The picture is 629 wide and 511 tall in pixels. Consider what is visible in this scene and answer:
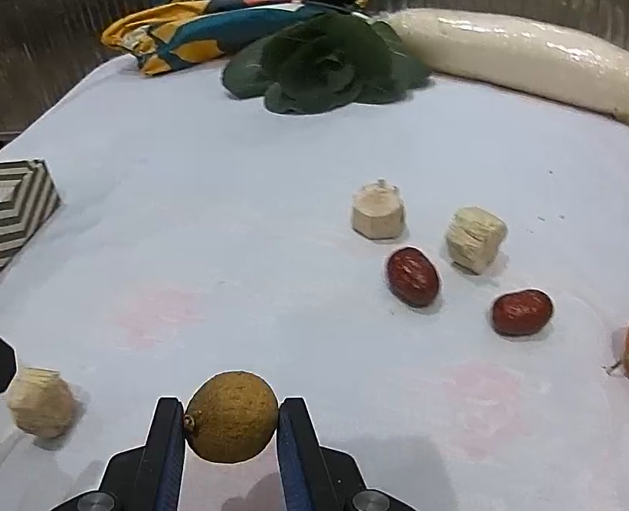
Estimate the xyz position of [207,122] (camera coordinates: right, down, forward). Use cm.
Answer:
(-8.5, -11.1, 37.3)

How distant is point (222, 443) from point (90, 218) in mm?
221

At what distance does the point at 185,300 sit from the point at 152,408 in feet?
0.199

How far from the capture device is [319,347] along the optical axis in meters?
0.195

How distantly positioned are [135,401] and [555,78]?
0.411 metres

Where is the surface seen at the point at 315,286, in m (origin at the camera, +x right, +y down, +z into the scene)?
(0.000, 0.014, 0.223)

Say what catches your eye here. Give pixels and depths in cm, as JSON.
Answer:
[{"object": "brown round fruit", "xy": [231, 427], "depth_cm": 10.8}, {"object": "white tablecloth", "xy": [217, 241], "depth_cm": 25.2}]

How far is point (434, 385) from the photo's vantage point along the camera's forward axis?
0.178 metres

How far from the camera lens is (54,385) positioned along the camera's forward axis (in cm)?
15.6

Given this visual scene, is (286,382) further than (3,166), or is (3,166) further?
(3,166)

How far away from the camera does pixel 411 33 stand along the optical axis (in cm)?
40.8

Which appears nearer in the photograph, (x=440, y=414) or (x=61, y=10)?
(x=440, y=414)

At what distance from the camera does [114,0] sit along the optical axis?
2.262 feet

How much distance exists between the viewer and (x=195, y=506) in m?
0.142

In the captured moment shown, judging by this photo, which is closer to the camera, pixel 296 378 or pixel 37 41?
pixel 296 378

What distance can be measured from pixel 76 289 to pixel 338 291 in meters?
0.137

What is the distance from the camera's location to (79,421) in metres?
0.167

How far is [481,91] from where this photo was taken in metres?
0.395
